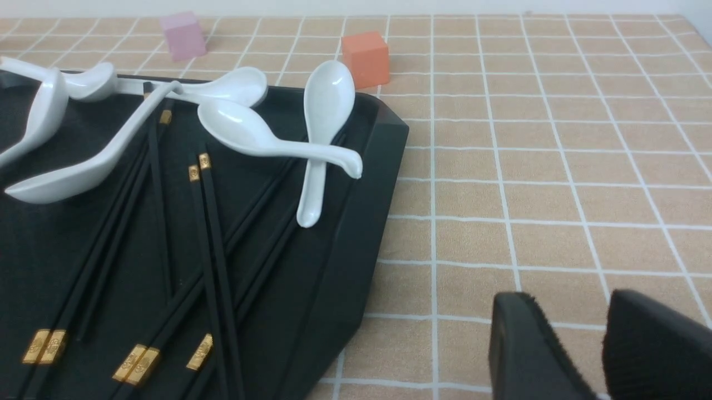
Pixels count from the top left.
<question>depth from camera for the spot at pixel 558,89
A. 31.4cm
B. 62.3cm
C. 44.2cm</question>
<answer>C</answer>
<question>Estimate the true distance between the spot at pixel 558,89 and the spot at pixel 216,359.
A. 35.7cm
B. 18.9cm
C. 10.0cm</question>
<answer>A</answer>
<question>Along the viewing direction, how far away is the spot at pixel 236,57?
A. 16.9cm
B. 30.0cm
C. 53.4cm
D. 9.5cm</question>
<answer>C</answer>
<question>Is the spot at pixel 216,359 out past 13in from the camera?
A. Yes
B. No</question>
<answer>B</answer>
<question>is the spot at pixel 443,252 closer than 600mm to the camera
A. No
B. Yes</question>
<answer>B</answer>
